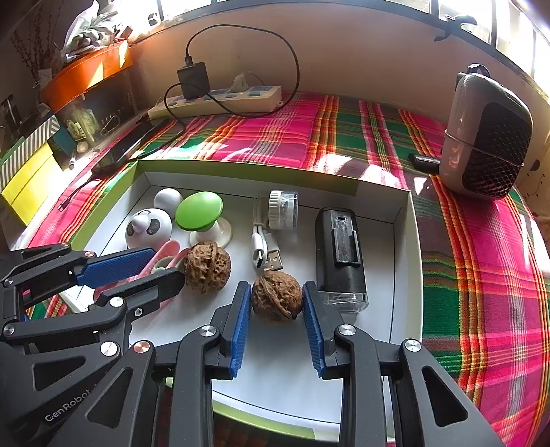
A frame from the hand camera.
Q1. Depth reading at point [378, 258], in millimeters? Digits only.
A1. 137

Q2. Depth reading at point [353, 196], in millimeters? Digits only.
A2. 148

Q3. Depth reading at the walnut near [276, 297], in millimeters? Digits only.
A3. 103

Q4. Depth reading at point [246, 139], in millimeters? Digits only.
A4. 256

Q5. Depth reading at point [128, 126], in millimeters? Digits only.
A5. 394

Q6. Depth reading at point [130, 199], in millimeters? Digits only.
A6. 184

